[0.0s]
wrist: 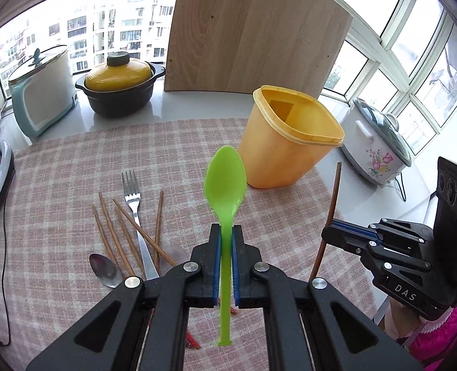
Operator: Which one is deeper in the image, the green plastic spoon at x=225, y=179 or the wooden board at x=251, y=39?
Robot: The wooden board
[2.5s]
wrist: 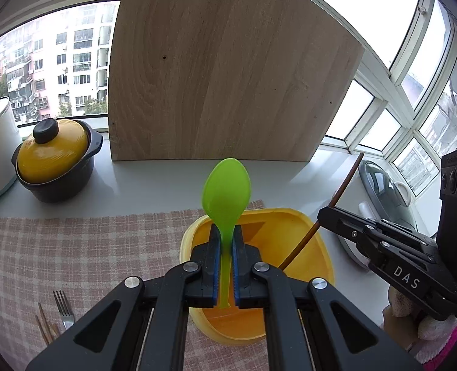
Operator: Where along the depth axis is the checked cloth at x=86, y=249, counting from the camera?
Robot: About 21.0 centimeters
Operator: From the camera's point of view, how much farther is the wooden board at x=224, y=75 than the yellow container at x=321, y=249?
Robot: About 11.4 centimeters
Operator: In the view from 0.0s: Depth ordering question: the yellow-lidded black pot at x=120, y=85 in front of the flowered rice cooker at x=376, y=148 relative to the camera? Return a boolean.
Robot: True
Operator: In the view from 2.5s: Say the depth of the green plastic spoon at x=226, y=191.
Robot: About 11.2 centimeters
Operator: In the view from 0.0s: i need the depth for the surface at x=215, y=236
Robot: About 10.2 centimeters
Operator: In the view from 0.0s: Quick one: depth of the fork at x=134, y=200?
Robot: About 24.8 centimeters
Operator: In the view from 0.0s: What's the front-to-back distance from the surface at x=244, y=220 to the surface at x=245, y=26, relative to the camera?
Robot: About 5.0 centimeters
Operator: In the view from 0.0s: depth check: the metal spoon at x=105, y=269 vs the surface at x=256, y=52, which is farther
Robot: The surface at x=256, y=52
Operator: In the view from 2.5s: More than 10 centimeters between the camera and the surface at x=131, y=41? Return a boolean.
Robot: True
